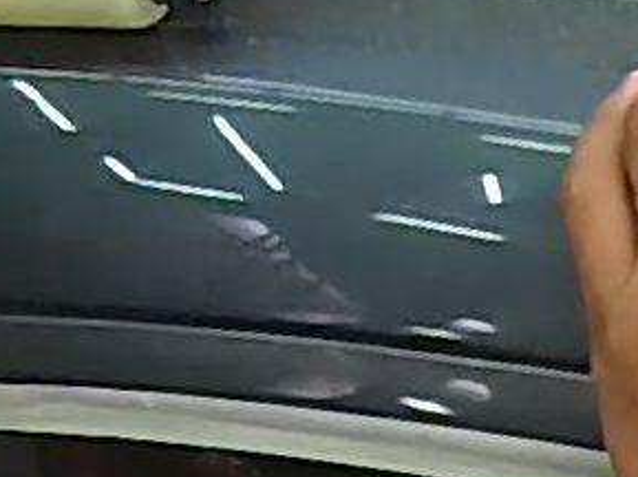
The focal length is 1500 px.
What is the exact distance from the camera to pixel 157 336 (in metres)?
0.449

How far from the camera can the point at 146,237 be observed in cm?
44.1

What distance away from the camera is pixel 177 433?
0.447m

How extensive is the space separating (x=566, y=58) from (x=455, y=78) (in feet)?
0.101

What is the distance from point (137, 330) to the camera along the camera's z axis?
0.450 m

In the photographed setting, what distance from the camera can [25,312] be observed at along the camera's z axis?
461mm

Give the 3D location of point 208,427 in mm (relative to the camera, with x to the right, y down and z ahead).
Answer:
(-33, 56, 446)

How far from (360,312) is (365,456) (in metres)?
0.043

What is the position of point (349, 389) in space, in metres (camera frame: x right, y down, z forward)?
(0.009, 0.045, 0.442)

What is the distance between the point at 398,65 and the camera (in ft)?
1.382

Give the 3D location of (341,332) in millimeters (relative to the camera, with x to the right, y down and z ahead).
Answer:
(6, 27, 437)

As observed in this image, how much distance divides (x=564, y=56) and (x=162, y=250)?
12.9 centimetres

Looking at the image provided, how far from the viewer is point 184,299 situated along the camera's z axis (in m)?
0.443

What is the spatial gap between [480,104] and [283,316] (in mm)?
84

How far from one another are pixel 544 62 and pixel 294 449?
0.440 ft

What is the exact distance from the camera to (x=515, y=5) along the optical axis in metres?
0.418

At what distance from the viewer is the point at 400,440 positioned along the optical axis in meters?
0.434
